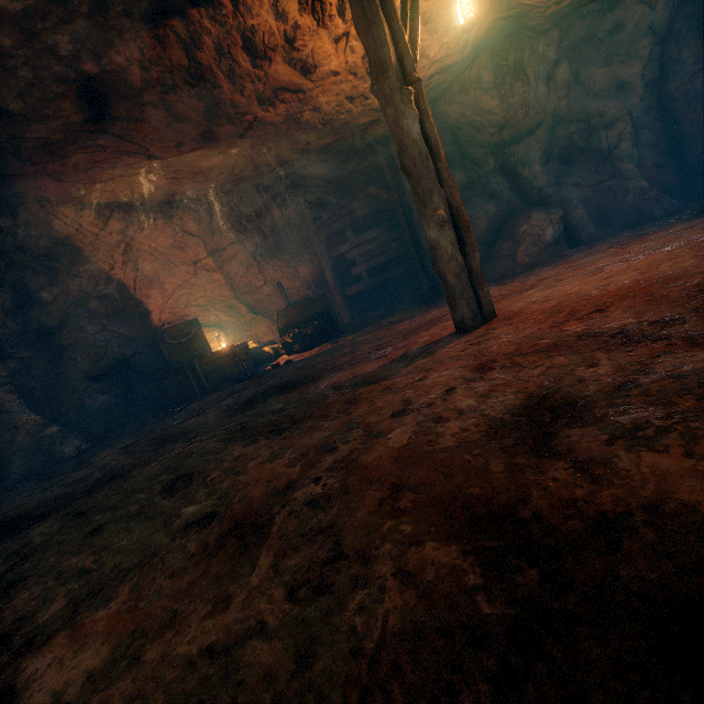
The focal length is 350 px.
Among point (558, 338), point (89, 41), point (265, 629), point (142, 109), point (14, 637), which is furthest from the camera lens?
point (142, 109)

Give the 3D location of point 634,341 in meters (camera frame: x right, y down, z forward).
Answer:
(1.75, -0.06, 2.18)

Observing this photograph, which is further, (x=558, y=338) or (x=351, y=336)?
(x=351, y=336)

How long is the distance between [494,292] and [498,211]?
198 inches

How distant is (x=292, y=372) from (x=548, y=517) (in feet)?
17.4

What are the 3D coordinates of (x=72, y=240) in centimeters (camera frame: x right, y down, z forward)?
(-665, -265, 836)

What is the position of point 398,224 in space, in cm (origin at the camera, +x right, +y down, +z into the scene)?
(160, -435, 1205)

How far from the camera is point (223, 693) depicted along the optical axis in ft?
3.11

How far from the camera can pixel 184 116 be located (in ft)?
18.4

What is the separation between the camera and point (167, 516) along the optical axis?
2.01 metres

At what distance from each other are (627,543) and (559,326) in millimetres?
2522

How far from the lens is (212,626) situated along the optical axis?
3.81 ft

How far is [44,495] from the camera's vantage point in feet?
13.4

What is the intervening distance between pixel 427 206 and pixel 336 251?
772cm

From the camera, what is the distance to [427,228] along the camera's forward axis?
4.18 meters

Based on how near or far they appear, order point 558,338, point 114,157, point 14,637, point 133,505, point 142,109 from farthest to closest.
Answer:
point 114,157, point 142,109, point 558,338, point 133,505, point 14,637

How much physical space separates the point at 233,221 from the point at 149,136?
18.5 feet

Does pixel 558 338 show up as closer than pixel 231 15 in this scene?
Yes

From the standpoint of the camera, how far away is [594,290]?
12.1 ft

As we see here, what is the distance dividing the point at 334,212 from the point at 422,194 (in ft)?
24.9

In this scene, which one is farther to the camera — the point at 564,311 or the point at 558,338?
the point at 564,311

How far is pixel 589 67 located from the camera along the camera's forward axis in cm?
878

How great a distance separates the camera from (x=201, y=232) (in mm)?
10781
